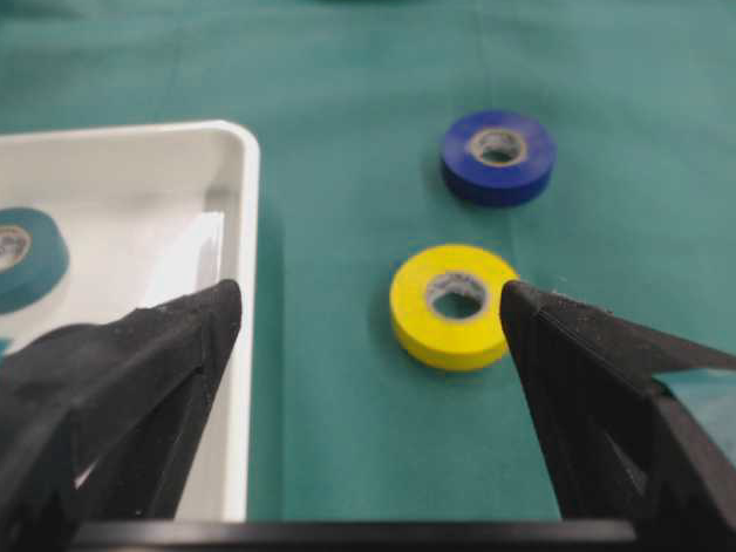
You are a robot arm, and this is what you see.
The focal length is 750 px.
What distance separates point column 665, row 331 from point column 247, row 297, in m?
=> 0.233
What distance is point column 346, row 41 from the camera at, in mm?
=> 593
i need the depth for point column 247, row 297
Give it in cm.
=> 39.3
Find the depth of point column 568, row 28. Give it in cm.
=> 59.7
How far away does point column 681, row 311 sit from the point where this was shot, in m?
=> 0.429
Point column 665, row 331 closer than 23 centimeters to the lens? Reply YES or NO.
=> NO.
